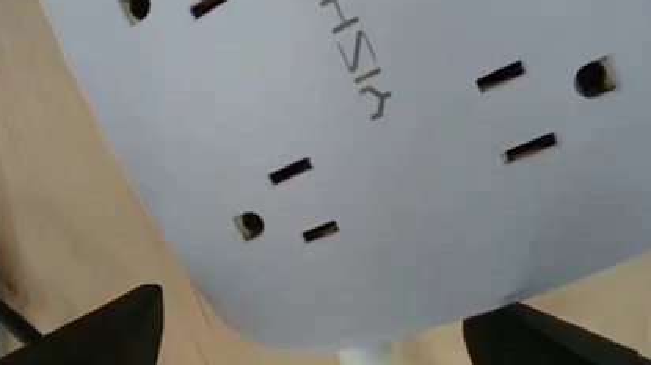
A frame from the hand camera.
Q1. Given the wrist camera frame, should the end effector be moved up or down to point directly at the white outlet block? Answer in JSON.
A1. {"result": "up"}

